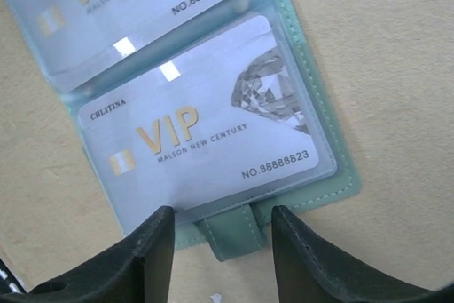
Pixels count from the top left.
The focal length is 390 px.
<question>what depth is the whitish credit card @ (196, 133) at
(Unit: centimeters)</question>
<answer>14.5 centimeters.</answer>
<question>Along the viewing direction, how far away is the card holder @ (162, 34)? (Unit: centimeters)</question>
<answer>14.2 centimeters.</answer>
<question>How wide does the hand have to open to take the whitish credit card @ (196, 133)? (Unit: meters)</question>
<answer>0.055 meters.</answer>
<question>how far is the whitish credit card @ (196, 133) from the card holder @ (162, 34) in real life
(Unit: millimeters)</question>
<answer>38 millimeters.</answer>
